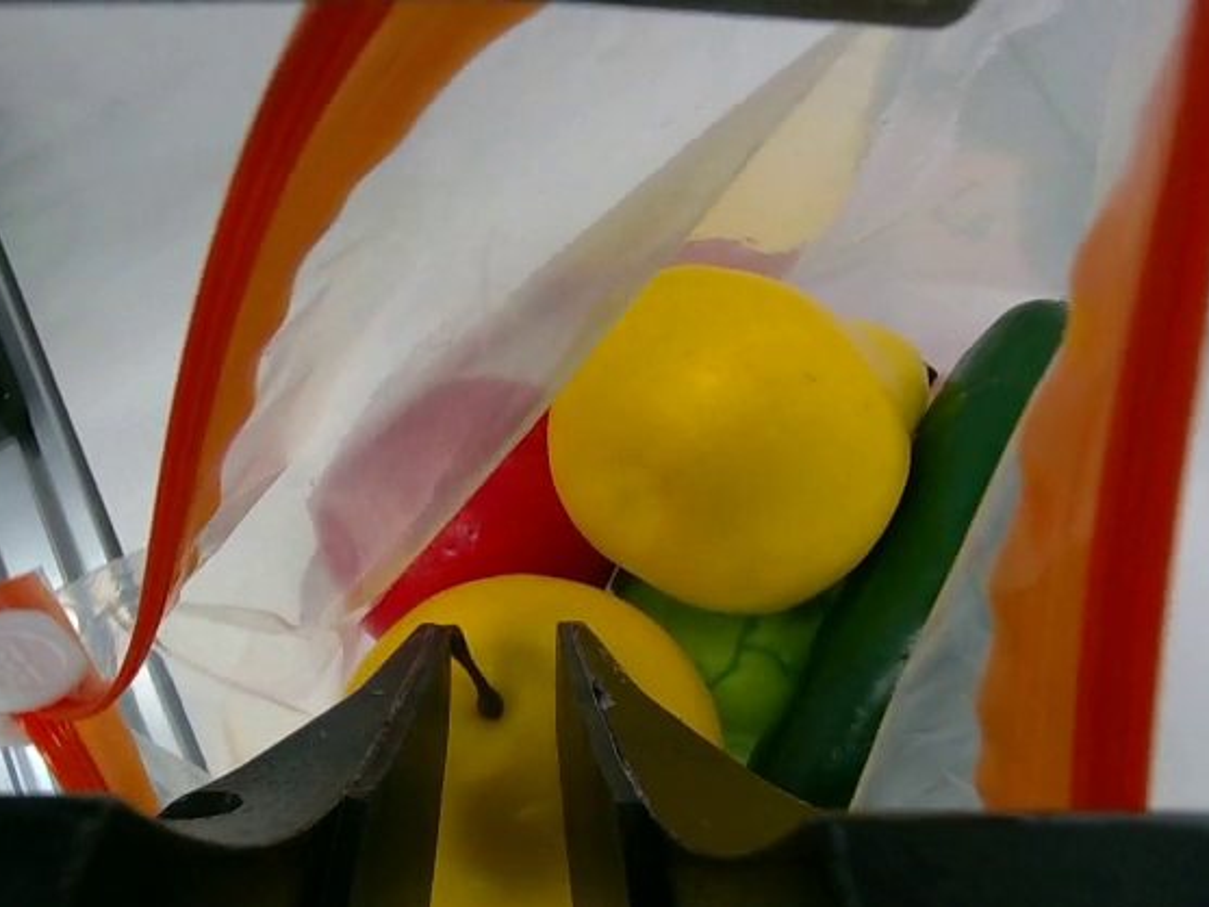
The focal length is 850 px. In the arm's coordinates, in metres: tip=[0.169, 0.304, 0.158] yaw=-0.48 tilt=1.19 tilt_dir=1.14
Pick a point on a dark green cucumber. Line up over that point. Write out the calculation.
Dark green cucumber: pixel (812, 754)
Spot straight below the gripper: (504, 650)
Offset right in the picture ~ 0.061 m
Offset up in the picture ~ -0.017 m
Picture right, in the arm's axes = (cos(yaw), sin(yaw)) = (cos(-0.48), sin(-0.48)) = (0.887, -0.462)
Picture up, in the arm's axes = (-sin(yaw), cos(yaw)) = (0.462, 0.887)
Move = offset right * picture right + offset up * picture up = 0.061 * (0.887, -0.462) + (-0.017) * (0.462, 0.887) = (0.046, -0.043) m
Goal = tip + move = (0.169, 0.304) + (0.046, -0.043) = (0.215, 0.261) m
Distance to move = sqrt(0.046**2 + (-0.043)**2) = 0.063 m
Lined up before the move (within 0.02 m)? 0.063 >= 0.02, so no
